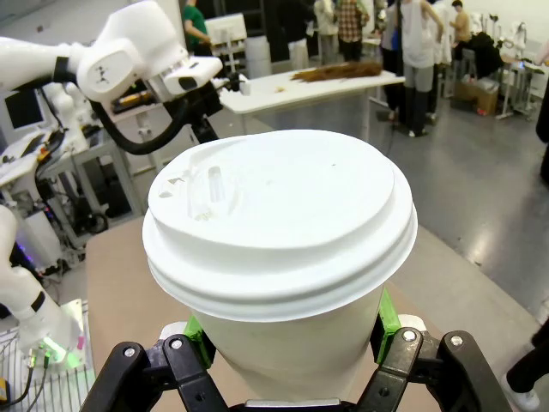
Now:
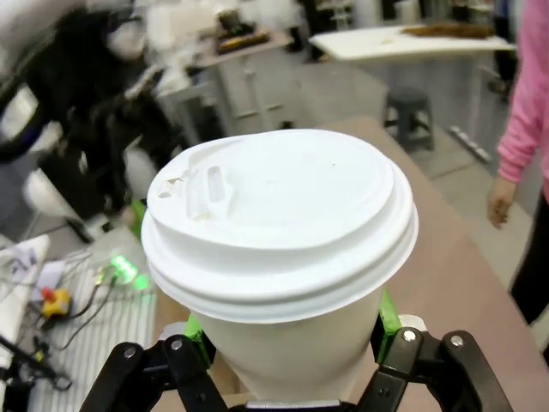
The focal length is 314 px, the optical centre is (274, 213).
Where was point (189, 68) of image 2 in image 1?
[85, 129]
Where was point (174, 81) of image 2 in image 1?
[75, 142]
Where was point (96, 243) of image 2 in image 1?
[20, 323]
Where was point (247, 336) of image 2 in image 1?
on the gripper
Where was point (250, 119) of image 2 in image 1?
[147, 174]
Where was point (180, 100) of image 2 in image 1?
[81, 161]
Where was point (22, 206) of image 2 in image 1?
out of view
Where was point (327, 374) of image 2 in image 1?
on the gripper
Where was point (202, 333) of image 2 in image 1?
on the gripper
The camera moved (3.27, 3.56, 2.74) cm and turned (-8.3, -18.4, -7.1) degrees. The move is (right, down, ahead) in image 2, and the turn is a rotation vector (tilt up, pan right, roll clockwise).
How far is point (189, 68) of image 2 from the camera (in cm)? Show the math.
In image 1: (85, 129)
Lens distortion: too large to triangulate
Estimated depth ~ 237.6 cm
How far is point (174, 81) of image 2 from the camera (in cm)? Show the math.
In image 1: (75, 142)
Lens distortion: too large to triangulate
Estimated depth ~ 190.6 cm
